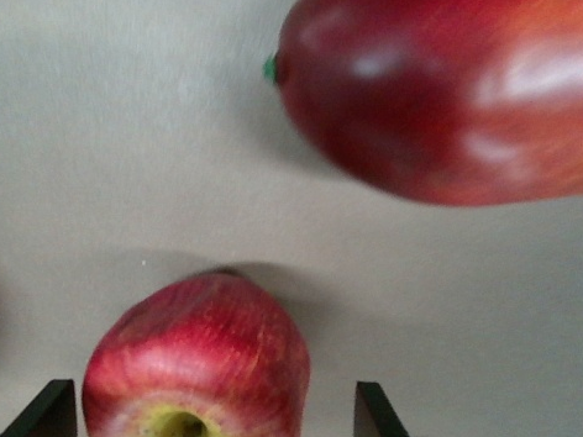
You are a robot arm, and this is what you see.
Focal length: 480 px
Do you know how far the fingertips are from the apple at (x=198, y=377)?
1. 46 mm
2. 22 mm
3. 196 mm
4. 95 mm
1.

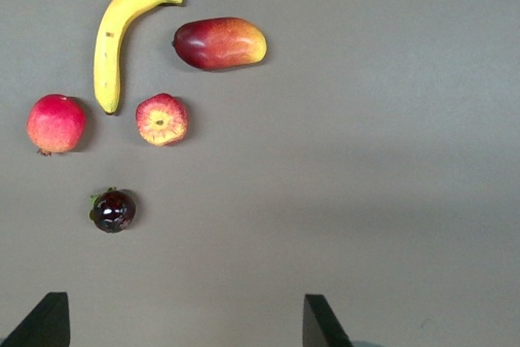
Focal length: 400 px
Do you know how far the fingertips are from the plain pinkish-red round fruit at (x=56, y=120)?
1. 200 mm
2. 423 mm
2.

